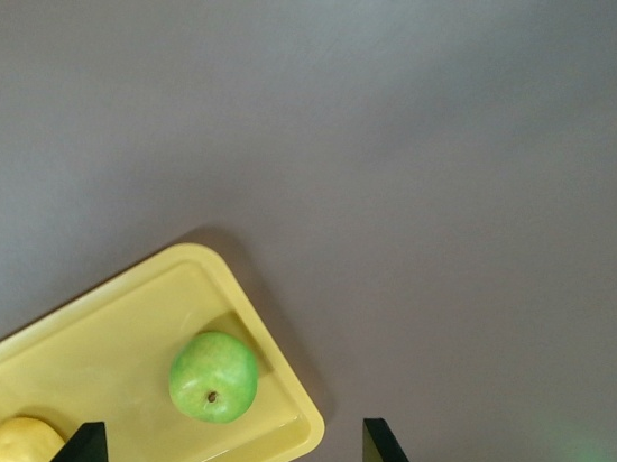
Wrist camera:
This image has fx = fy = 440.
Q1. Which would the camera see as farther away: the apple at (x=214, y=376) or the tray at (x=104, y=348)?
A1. The tray.

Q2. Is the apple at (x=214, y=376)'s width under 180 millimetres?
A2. Yes.

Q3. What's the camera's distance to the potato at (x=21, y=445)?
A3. About 422 millimetres.

